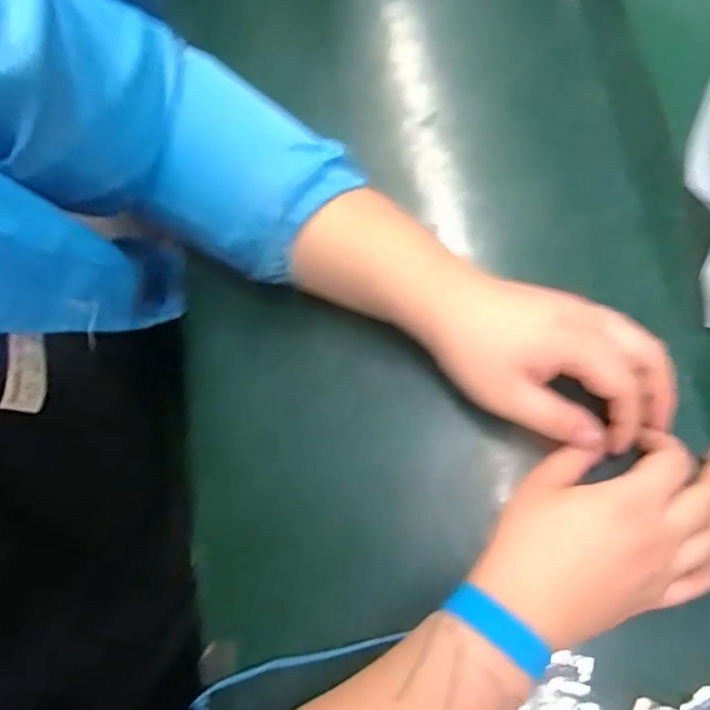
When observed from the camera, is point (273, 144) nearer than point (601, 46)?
Yes

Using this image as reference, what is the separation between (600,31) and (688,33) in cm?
35.7

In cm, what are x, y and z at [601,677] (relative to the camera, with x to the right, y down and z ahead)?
(15.5, 20.3, 31.5)

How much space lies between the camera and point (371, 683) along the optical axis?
277mm

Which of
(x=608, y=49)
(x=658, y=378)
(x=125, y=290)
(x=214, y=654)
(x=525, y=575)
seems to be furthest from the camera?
(x=608, y=49)

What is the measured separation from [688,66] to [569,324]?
654 mm

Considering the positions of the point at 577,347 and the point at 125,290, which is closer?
the point at 577,347

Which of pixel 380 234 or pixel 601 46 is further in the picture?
pixel 601 46

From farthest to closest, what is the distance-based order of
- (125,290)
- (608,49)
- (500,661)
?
(608,49) > (125,290) > (500,661)

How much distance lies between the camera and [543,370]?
1.065ft

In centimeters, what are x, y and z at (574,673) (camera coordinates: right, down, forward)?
(13.4, 19.6, 31.0)

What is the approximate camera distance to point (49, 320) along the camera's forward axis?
30.9 centimetres

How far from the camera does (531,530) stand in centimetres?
30.1

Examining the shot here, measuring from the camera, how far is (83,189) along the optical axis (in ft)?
1.241

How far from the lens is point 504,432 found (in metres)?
0.378

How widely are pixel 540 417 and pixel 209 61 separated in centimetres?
33.9

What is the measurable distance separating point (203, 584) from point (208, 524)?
39 millimetres

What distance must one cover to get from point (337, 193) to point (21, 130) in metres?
0.167

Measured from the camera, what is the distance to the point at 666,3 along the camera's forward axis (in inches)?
28.20

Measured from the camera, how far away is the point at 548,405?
326mm

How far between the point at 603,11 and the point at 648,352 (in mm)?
325

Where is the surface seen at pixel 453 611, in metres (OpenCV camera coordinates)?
(0.053, 0.136, 0.281)

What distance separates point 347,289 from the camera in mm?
386
